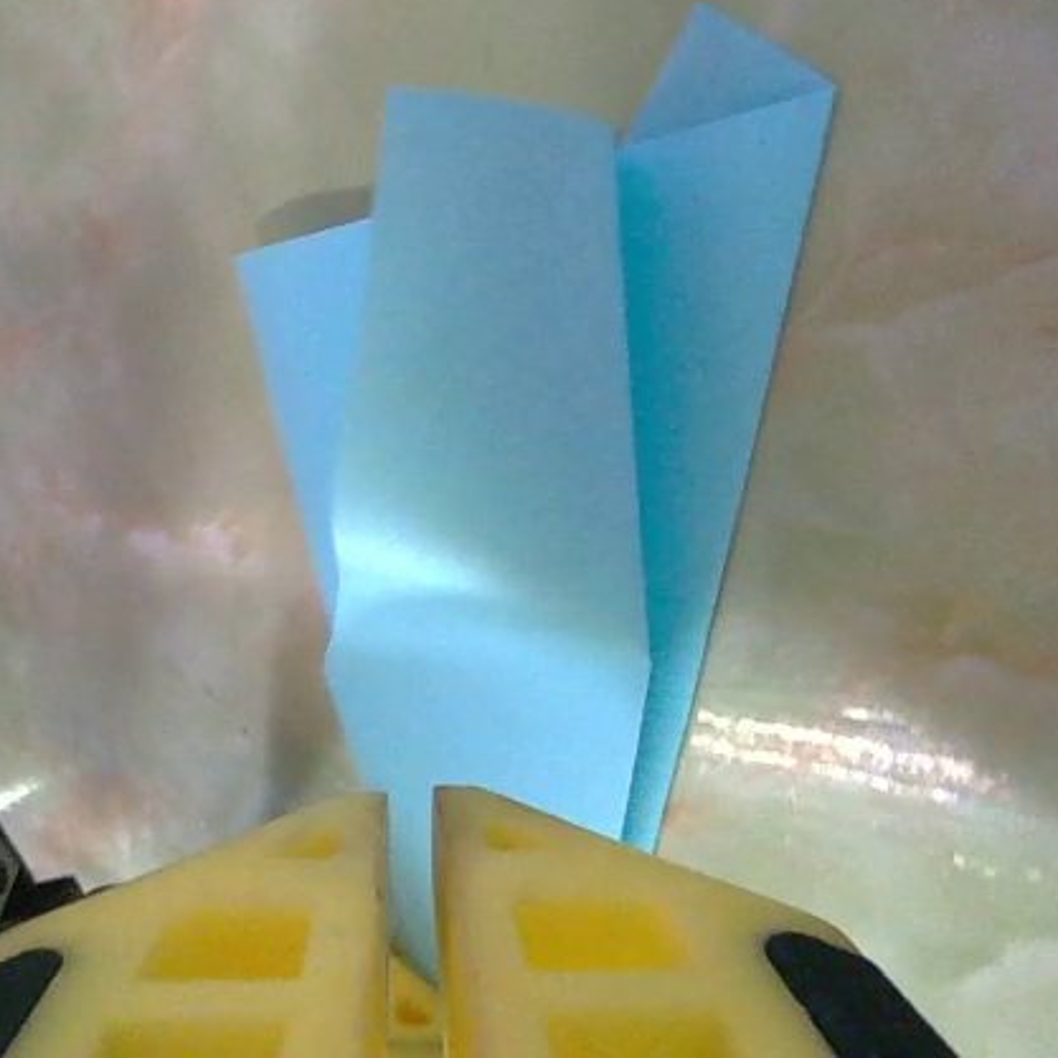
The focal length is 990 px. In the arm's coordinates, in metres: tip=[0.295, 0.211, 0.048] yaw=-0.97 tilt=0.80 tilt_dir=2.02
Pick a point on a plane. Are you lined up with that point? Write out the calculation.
Plane: pixel (501, 526)
Where the gripper would land, going straight down: (603, 702)
Error right in the picture ≈ -0.010 m
Error up in the picture ≈ 0.020 m
Picture right, in the arm's axes = (cos(yaw), sin(yaw)) = (cos(-0.97), sin(-0.97)) = (0.565, -0.825)
Picture up, in the arm's axes = (-sin(yaw), cos(yaw)) = (0.825, 0.565)
Move = error right × picture right + error up × picture up = -0.010 × (0.565, -0.825) + 0.020 × (0.825, 0.565) = (0.011, 0.020) m
Goal = tip + move = (0.295, 0.211) + (0.011, 0.020) = (0.306, 0.231) m
Length of the move = √(0.011² + 0.020²) = 0.023 m
Lined up (within 0.02 m)? 0.023 ≥ 0.02, so no
